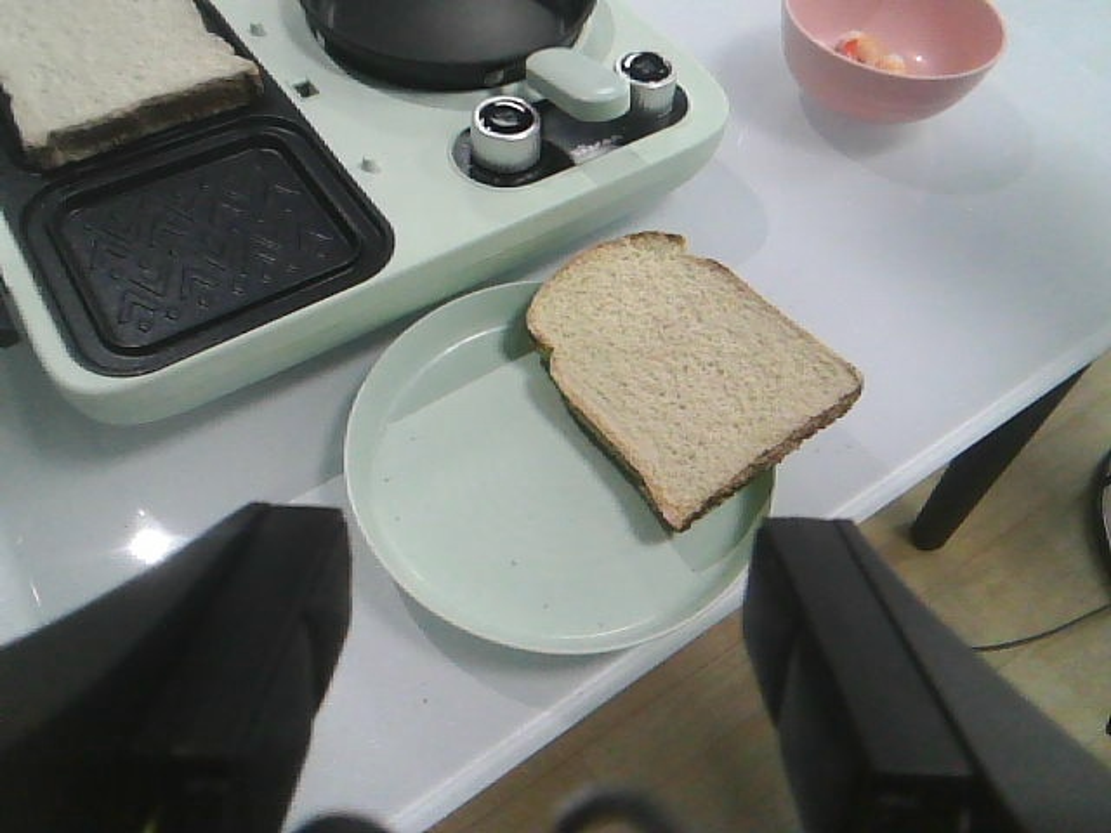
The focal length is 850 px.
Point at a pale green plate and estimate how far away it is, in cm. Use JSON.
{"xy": [471, 523], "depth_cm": 36.2}
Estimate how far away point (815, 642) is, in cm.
8.6
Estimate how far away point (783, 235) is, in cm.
48.7
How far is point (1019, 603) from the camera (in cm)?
122.8
